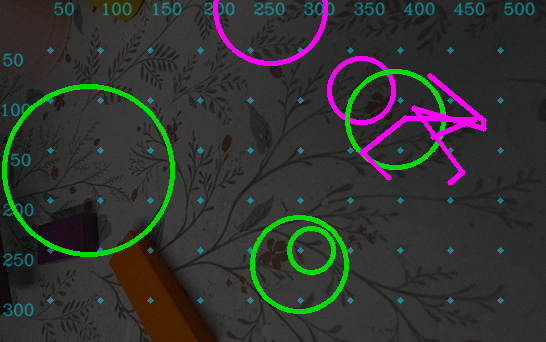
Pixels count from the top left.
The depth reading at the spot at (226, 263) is 0.24 m.
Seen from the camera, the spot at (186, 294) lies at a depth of 0.26 m.
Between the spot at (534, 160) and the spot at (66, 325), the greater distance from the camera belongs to the spot at (66, 325).
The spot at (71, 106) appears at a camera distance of 0.34 m.
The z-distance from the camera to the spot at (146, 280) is 0.25 m.
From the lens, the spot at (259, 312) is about 0.23 m away.
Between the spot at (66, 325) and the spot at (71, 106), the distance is 0.17 m.
